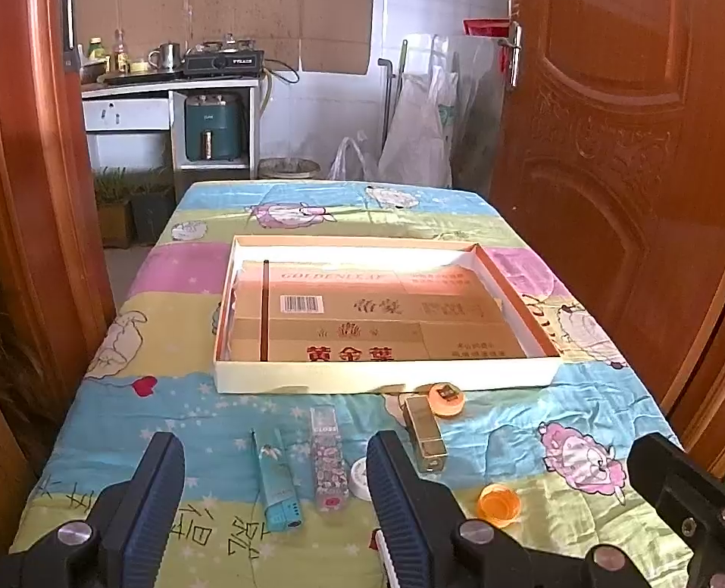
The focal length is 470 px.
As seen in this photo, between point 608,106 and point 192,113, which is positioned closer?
point 608,106

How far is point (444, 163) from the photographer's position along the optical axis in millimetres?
1658

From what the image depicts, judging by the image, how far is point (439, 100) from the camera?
61.34 inches

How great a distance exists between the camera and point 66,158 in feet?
0.982

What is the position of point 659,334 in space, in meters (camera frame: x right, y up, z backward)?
(0.519, -0.058, -0.684)

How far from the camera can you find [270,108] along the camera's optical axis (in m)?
2.091

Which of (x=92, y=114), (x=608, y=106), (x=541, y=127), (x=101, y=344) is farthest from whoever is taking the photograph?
(x=92, y=114)

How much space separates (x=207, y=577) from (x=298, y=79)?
220.7cm

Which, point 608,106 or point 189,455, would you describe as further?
point 608,106

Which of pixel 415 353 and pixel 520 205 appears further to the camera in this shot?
pixel 520 205

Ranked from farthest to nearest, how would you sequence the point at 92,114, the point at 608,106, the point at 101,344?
the point at 92,114 > the point at 608,106 > the point at 101,344

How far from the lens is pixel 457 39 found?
205.5cm

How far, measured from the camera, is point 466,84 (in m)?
1.756

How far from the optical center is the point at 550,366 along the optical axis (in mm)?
392

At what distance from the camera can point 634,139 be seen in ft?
2.358

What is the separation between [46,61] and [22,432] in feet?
0.916

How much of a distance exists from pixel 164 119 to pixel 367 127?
3.289ft

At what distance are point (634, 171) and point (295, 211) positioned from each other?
61.6cm

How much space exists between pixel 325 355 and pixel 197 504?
179mm

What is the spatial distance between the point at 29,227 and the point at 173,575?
26.0 centimetres

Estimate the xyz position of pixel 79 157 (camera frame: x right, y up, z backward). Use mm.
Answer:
(-237, 124, -334)

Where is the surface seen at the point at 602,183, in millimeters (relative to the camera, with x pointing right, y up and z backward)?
(489, 222, -829)

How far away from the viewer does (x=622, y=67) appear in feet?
2.336
